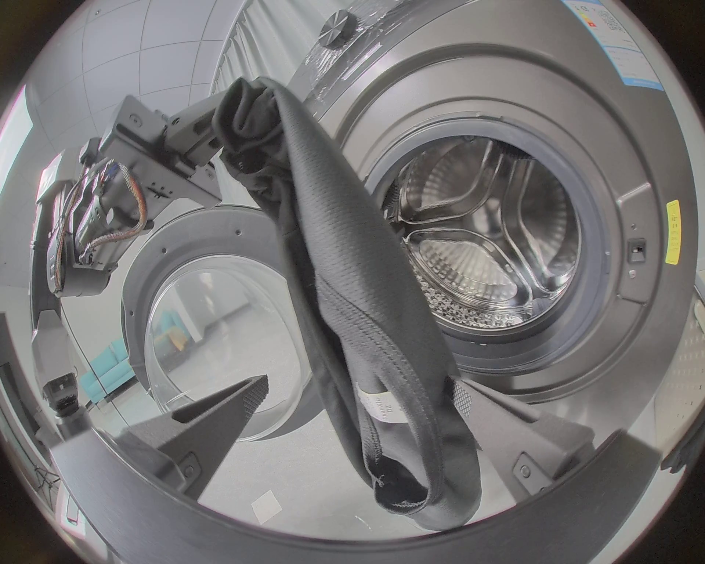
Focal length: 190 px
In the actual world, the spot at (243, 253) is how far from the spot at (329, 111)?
24.2 cm.
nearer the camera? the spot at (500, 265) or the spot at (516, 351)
The spot at (516, 351).
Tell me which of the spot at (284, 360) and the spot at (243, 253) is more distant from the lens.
The spot at (284, 360).
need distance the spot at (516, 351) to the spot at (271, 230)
39.5 cm.
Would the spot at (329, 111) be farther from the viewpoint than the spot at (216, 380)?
No.
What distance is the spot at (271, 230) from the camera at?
28.3 cm.
